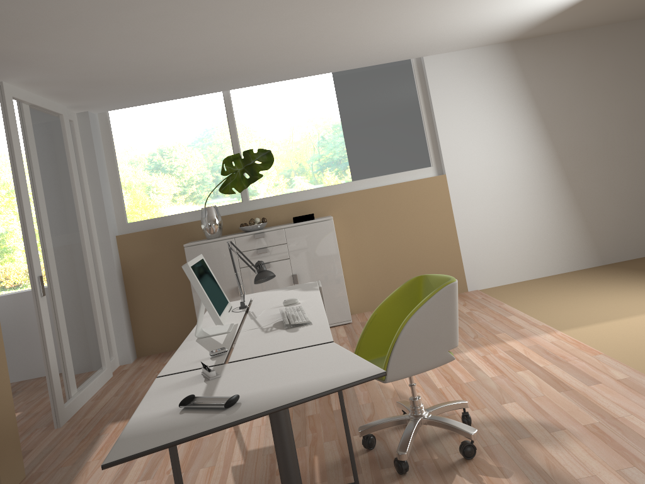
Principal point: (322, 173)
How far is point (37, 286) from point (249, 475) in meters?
2.29

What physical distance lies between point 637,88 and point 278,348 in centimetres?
555

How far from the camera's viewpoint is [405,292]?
120 inches

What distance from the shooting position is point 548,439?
2659mm

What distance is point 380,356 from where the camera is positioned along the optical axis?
2.96 m

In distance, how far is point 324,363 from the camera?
221 centimetres

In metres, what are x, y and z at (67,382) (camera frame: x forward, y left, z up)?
(4.38, 2.02, -1.65)

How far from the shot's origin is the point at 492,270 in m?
6.08

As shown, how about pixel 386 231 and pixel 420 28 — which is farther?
pixel 386 231

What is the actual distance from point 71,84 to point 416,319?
3522 millimetres

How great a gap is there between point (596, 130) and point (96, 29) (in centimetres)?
527

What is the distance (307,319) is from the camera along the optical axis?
296 cm

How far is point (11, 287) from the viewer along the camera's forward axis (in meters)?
11.7

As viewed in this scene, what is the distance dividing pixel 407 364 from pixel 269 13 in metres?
2.43

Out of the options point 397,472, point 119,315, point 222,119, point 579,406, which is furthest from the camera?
point 222,119

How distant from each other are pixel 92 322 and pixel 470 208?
13.1 ft

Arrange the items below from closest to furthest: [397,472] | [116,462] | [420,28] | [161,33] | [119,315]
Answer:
1. [116,462]
2. [397,472]
3. [161,33]
4. [420,28]
5. [119,315]

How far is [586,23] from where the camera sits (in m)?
5.99

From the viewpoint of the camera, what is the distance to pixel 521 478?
7.82ft

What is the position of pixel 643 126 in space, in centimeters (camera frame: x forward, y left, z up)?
(623, -361, 52)

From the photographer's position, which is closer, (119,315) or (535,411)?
(535,411)

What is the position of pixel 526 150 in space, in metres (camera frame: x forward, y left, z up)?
(6.15, -2.26, 0.25)
